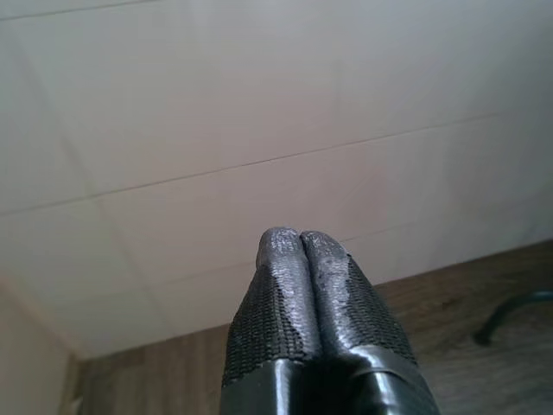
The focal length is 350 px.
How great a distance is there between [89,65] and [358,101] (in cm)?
36.5

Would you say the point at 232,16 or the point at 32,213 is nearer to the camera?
the point at 232,16

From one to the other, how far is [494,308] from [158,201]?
0.812 m

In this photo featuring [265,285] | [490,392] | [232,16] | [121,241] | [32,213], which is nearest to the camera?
[265,285]

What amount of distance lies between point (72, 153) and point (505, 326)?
0.958 metres

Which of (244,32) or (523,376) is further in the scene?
(523,376)

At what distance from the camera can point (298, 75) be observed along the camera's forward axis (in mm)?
483

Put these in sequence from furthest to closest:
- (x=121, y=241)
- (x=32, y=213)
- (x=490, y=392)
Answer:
(x=490, y=392) > (x=121, y=241) > (x=32, y=213)

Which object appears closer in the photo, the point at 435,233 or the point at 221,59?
the point at 221,59

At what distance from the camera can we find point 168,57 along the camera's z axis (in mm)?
423

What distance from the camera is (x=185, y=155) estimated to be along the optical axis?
1.698 feet

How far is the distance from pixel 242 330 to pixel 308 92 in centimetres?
48.1

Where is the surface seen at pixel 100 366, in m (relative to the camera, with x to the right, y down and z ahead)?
(-0.415, 0.367, 0.809)

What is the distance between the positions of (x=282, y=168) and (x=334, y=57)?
0.188 metres

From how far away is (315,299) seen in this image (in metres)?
0.065

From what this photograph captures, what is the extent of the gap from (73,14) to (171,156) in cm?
20.2

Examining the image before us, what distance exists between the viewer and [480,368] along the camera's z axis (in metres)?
0.788

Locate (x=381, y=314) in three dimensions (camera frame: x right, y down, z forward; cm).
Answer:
(1.8, 1.9, 6.2)

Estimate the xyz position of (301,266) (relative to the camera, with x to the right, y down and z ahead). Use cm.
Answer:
(0.4, 1.2, 7.0)

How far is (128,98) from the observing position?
1.453ft

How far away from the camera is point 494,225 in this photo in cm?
87.1

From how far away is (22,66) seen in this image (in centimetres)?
39.2

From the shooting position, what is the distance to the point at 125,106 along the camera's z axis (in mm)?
450
